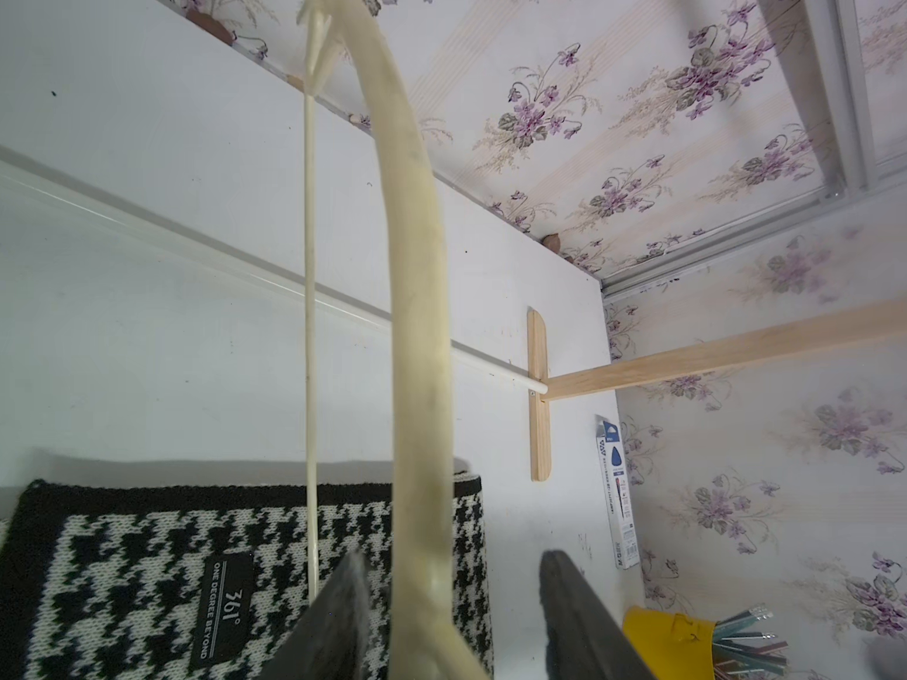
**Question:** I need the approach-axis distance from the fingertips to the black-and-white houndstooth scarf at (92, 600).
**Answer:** About 0.067 m.

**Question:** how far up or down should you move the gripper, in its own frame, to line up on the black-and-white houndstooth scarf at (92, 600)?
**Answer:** Move the gripper 0.120 m down.

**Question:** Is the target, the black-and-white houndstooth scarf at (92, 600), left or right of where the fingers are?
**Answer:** Left, no doubt.

